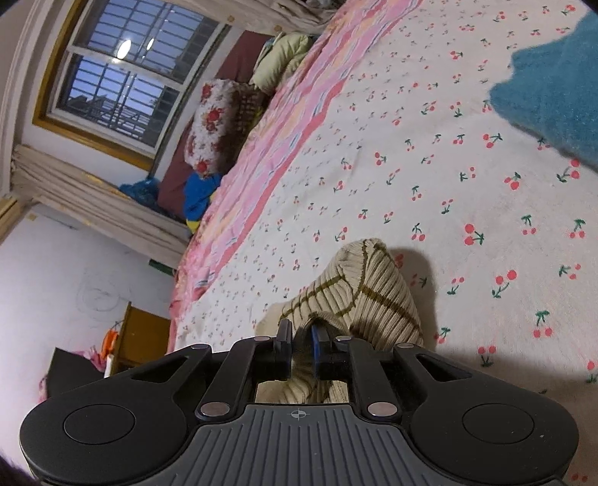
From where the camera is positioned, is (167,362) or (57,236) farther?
(57,236)

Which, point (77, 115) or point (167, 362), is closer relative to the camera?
point (167, 362)

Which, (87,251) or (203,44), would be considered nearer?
(203,44)

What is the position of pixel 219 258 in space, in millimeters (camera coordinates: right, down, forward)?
(-198, 37, 689)

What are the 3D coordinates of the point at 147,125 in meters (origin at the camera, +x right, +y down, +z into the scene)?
(-1.306, -1.036, 2.078)

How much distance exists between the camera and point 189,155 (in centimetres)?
161.0

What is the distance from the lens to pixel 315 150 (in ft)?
1.413

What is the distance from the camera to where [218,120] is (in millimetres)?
1442

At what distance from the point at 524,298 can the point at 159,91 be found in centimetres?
255.3

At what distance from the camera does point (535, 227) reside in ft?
0.394

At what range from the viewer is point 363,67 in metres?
0.403

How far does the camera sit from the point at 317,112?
49.2 centimetres

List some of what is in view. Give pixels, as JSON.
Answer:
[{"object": "teal fuzzy cloth", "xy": [548, 92]}]

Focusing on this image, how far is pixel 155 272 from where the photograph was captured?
93.26 inches

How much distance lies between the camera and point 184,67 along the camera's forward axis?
1.814 meters

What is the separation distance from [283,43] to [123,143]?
171.9 centimetres

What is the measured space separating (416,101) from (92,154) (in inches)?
104.17

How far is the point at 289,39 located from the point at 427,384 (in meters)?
1.609
